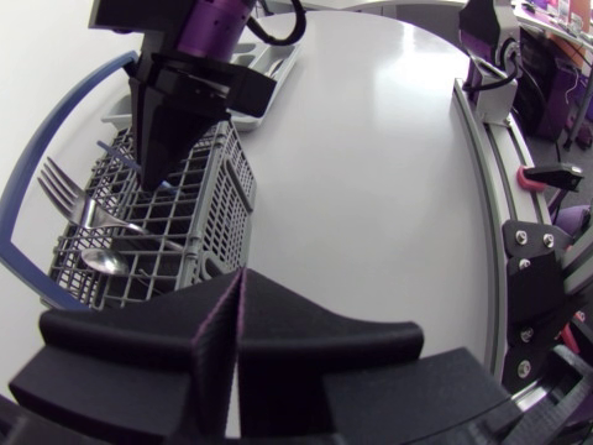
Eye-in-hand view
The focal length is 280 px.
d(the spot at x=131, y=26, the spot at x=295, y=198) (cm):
25.2
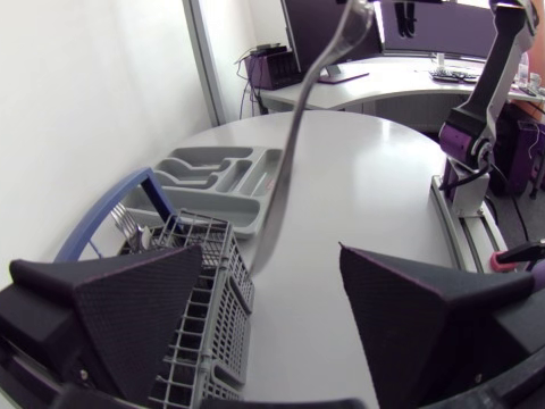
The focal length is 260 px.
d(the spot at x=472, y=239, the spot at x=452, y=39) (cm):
162.0
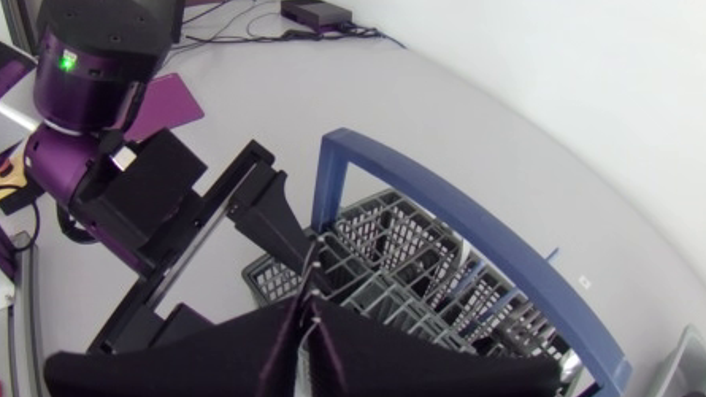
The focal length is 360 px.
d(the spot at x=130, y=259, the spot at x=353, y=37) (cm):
92.4
